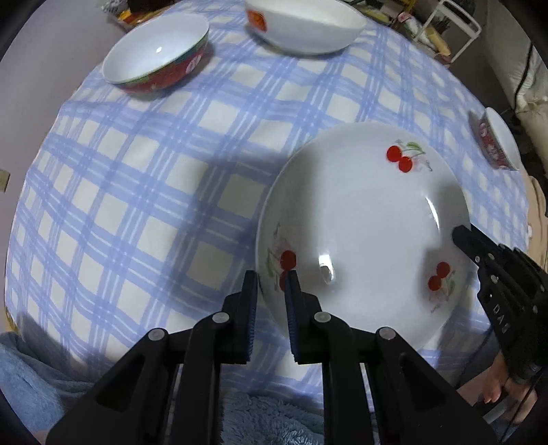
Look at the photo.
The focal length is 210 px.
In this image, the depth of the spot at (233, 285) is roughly 14.3cm.
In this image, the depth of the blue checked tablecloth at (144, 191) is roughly 14.7cm.
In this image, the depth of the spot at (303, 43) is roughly 18.0cm.
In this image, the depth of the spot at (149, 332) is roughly 6.2cm.
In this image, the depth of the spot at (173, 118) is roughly 15.7cm.
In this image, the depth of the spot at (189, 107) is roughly 15.9cm.
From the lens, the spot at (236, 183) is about 15.3cm away.
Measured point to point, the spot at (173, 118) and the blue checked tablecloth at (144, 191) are 7.0cm apart.
